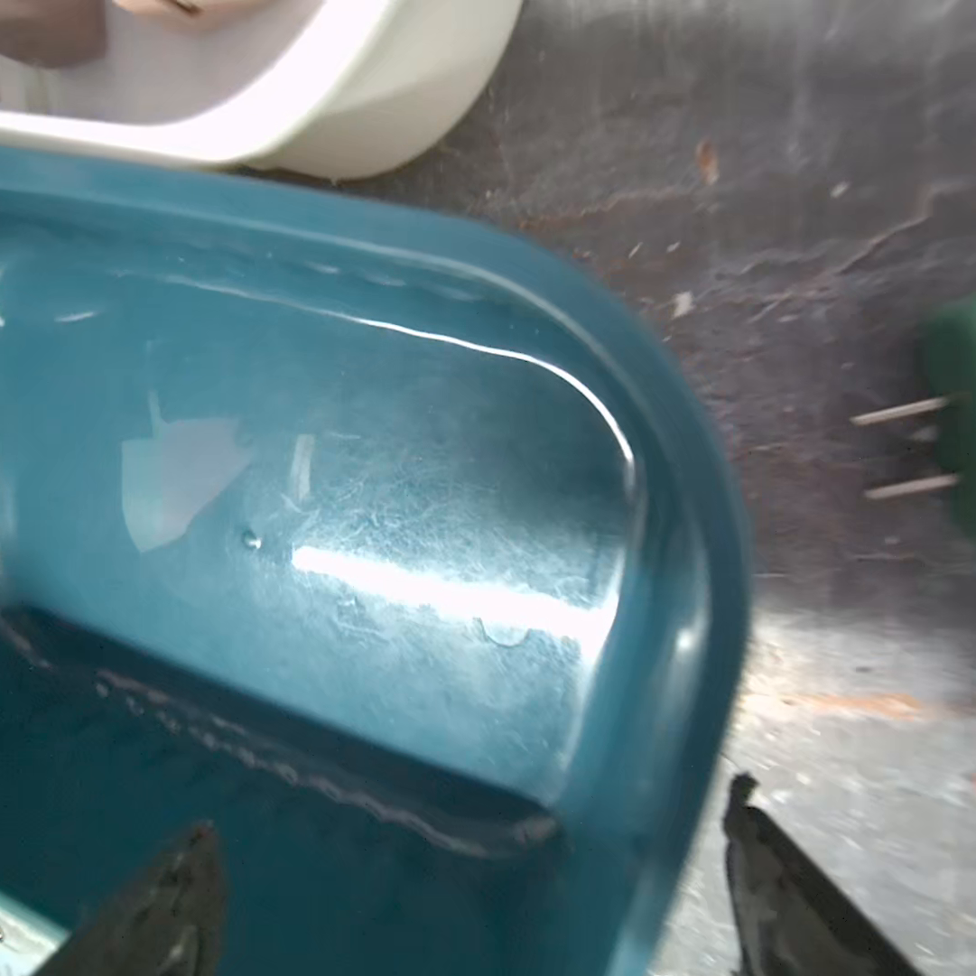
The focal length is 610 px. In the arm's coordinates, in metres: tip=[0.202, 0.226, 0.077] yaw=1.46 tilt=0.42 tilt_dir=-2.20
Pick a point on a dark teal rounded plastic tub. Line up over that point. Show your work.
Dark teal rounded plastic tub: at (212, 498)
Going straight down, the gripper lands at: (570, 668)
Gap right in the image ≈ -0.110 m
Gap up in the image ≈ 0.034 m
Image right, in the arm's axes = (cos(yaw), sin(yaw)) = (cos(1.46), sin(1.46)) = (0.111, 0.994)
Image up, in the arm's axes = (-sin(yaw), cos(yaw)) = (-0.994, 0.111)
Move = gap right · image right + gap up · image up = -0.110 · (0.111, 0.994) + 0.034 · (-0.994, 0.111) = (-0.046, -0.106) m
New position = tip + move = (0.202, 0.226) + (-0.046, -0.106) = (0.156, 0.120) m
Distance to move = √((-0.046)² + (-0.106)²) = 0.116 m
Lined up to begin with (within 0.02 m)? 0.116 ≥ 0.02, so no
